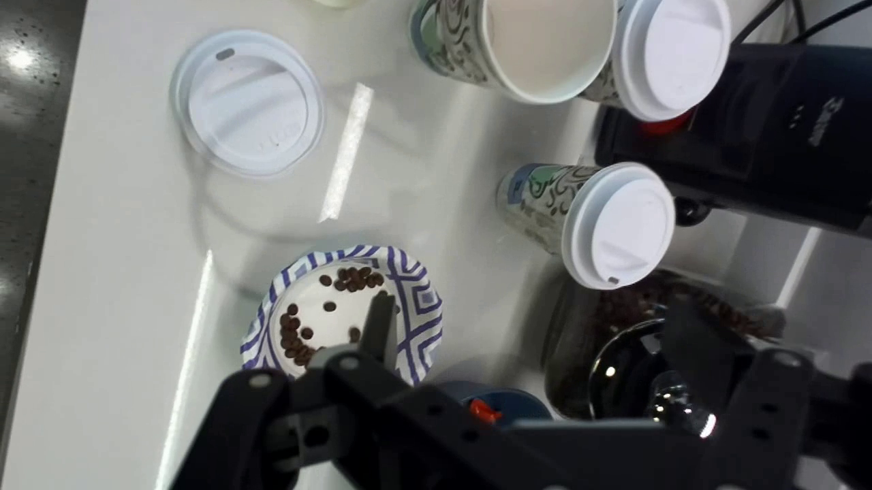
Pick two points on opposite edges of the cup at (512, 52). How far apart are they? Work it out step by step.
Physical span ≈ 12.9 cm
Opposite edges: (415, 52), (610, 52)
Apparent span = 610 - 415 = 195 px
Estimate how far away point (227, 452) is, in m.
0.088
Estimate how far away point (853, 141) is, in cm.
30.0
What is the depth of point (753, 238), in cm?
56.6
